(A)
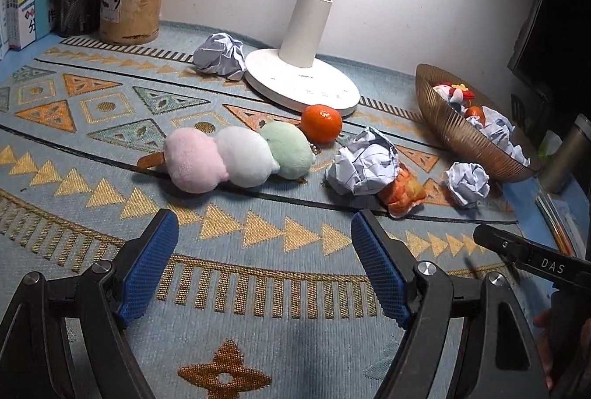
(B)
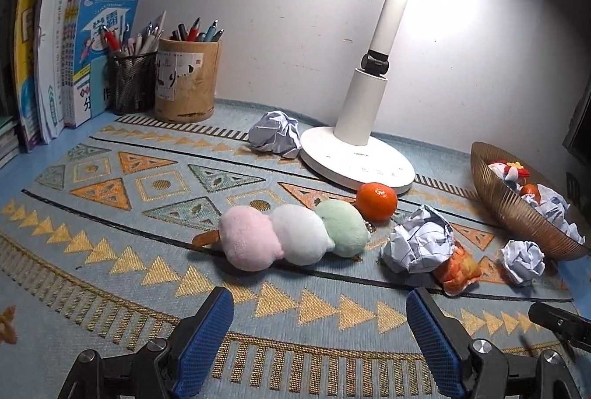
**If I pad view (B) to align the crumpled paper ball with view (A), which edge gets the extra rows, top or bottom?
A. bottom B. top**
A

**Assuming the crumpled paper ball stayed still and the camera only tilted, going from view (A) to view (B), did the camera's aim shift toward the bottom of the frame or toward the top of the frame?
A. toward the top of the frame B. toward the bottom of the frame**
A

